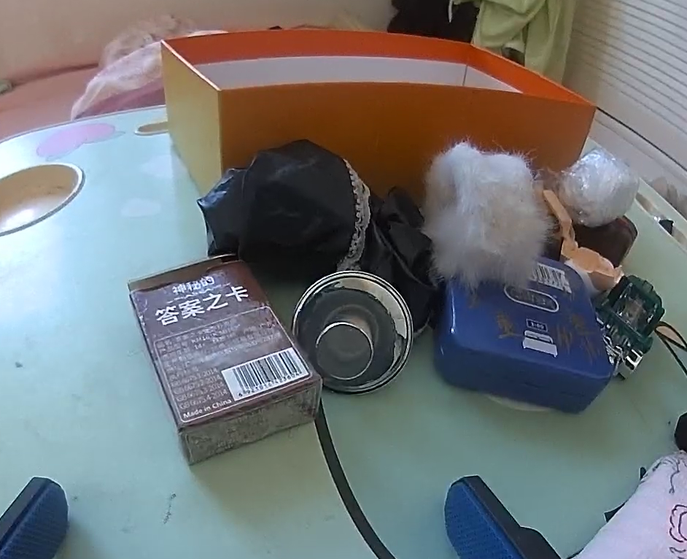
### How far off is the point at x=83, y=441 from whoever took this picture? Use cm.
10.7 centimetres

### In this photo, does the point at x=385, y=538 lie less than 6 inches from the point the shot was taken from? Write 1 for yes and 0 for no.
1

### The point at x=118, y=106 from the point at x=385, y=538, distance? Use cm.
38.4 centimetres

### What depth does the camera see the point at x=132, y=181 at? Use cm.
22.1 centimetres

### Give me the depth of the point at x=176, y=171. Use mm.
233 millimetres

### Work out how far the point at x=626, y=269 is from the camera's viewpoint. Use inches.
8.9 inches

